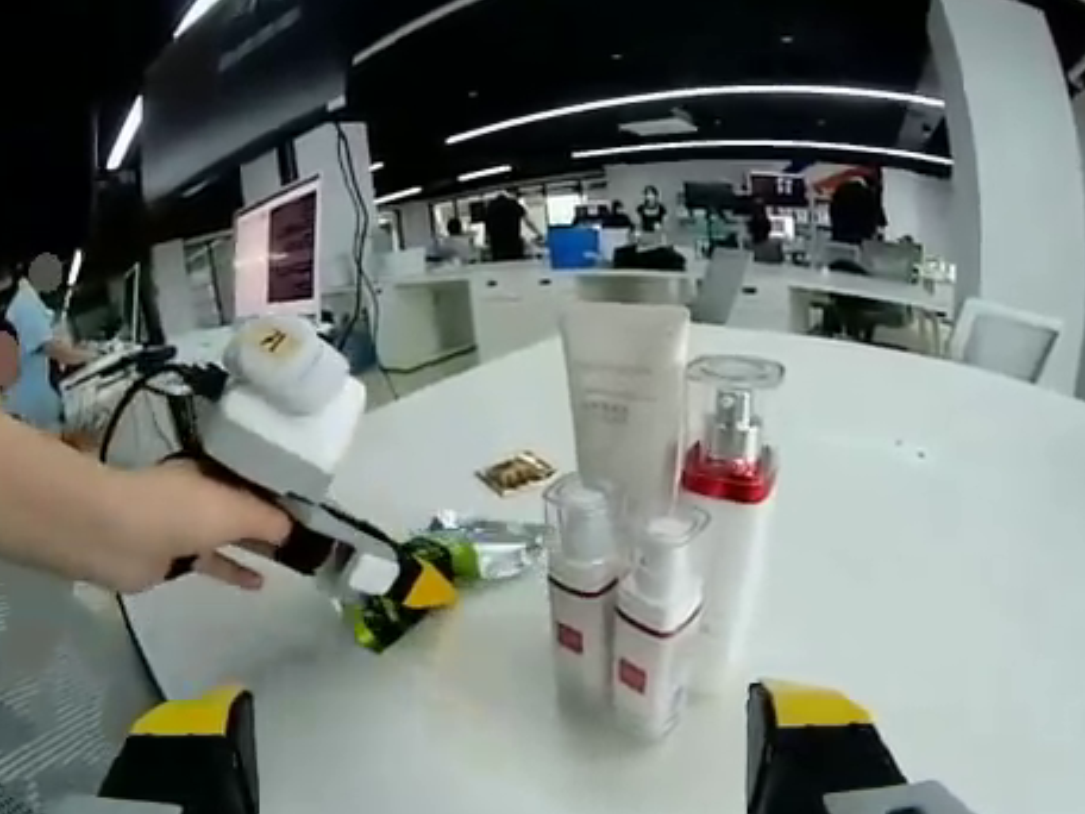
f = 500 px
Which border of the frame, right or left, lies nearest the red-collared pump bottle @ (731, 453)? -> right
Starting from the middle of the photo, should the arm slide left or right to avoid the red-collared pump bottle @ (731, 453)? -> left
